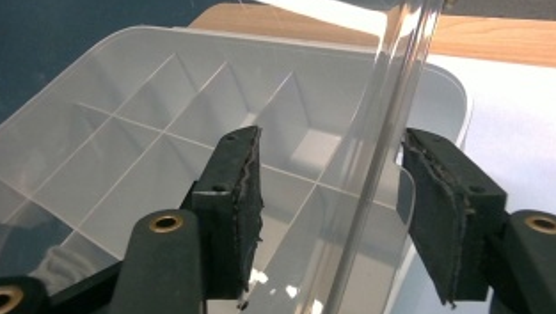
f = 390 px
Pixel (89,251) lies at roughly 233 mm from the camera.
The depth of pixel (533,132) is 238 mm.
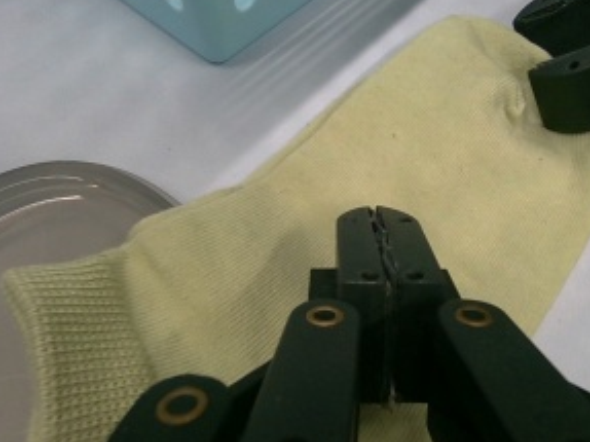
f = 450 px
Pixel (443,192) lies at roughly 115 mm from the camera.
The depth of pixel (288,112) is 138 mm.
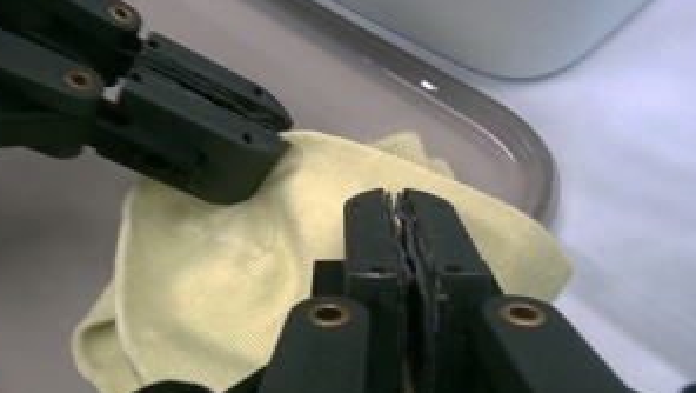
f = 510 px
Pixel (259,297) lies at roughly 101 mm from the camera.
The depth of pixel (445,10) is 169 mm.
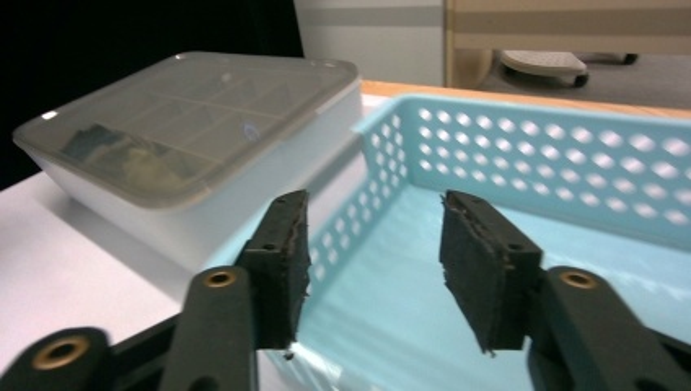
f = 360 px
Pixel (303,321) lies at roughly 227 mm from the camera.
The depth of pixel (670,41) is 1049 mm.
